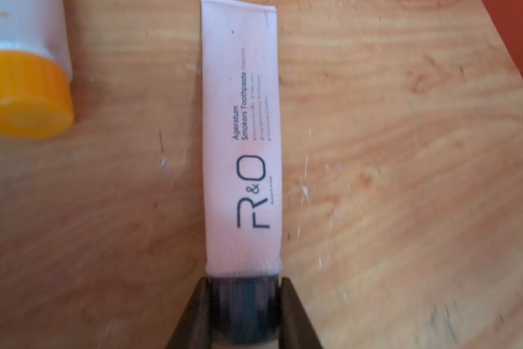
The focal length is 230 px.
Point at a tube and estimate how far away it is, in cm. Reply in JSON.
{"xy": [243, 205], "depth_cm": 10.0}
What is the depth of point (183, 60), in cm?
13.0
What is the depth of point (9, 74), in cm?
8.1
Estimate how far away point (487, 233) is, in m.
0.173
